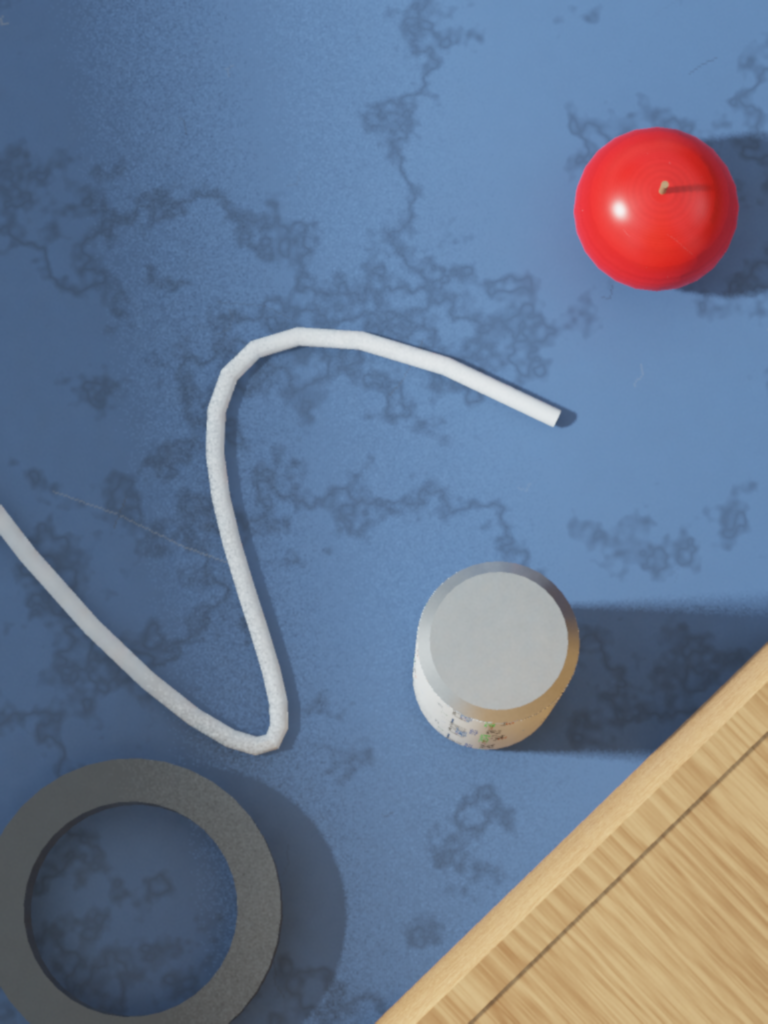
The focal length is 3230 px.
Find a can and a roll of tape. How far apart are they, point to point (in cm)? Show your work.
Can: at (494, 654), depth ≈ 104.9 cm
Roll of tape: at (147, 790), depth ≈ 115.2 cm
Difference across the image ≈ 13.1 cm
Depth difference = 115.2 - 104.9 = 10.3 cm
Total distance = √(difference across the image² + depth difference²) = √(13.1² + 10.3²) = 16.7 cm
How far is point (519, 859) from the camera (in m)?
1.17
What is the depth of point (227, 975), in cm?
114.3
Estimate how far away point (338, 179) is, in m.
1.21
